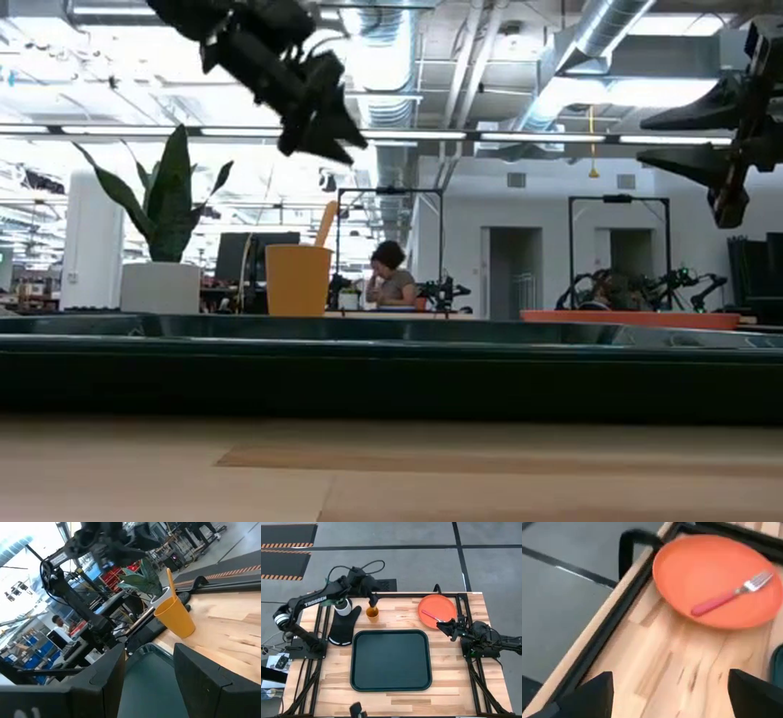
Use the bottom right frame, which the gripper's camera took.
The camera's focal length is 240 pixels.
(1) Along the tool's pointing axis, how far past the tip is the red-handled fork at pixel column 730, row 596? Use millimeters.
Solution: 374 millimeters
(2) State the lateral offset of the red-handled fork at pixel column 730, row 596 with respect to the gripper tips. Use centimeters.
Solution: right by 14.9 centimeters
